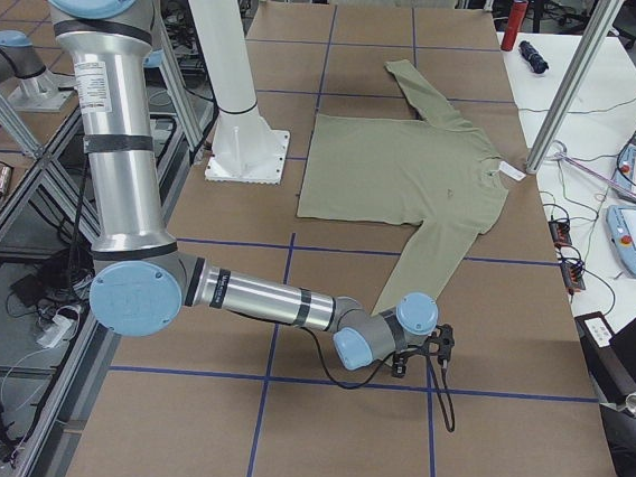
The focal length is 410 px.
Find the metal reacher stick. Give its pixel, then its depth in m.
(627, 190), 1.501 m
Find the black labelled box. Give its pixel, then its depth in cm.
(614, 385), 106.5 cm
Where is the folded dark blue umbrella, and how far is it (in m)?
(529, 53), 2.039 m
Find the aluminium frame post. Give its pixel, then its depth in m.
(602, 18), 1.022 m
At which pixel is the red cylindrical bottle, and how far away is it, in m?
(516, 17), 1.977 m
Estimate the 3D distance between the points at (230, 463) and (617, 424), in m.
0.931
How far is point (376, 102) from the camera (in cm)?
168.9
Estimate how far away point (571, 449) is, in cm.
92.8
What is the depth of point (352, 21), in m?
2.069
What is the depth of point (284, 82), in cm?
176.5
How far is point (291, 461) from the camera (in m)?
0.914
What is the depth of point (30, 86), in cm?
166.9
